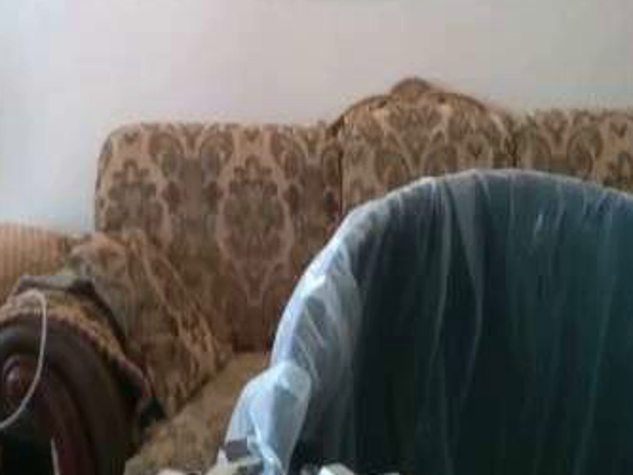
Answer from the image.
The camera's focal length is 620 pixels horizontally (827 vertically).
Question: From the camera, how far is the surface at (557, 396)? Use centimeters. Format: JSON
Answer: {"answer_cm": 29.2}

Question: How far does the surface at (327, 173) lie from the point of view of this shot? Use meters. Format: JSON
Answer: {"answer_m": 1.908}

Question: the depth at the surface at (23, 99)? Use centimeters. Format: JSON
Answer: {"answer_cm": 205.9}

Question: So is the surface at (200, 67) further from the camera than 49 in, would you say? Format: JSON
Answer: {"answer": true}

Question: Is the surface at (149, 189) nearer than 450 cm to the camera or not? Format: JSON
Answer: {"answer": true}

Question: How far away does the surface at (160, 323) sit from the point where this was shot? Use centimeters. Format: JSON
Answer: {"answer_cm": 143.3}

